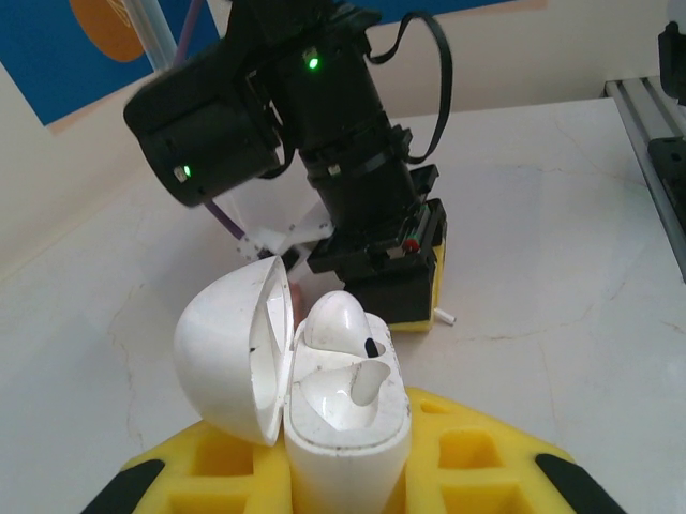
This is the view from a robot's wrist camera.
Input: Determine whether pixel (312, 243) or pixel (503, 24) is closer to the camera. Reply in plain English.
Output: Pixel (312, 243) is nearer the lens.
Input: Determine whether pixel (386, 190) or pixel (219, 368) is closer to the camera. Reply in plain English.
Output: Pixel (219, 368) is nearer the lens.
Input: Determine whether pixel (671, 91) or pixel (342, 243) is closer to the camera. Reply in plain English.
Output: Pixel (342, 243) is nearer the lens.
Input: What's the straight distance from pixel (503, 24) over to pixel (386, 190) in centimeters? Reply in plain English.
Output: 49.8 centimetres or so.
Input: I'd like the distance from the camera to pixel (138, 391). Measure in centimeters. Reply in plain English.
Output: Looks like 32.5 centimetres.
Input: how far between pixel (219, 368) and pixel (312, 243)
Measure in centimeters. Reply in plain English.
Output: Straight line: 23.1 centimetres.
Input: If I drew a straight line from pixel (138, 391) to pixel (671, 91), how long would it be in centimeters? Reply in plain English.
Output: The distance is about 46.7 centimetres.
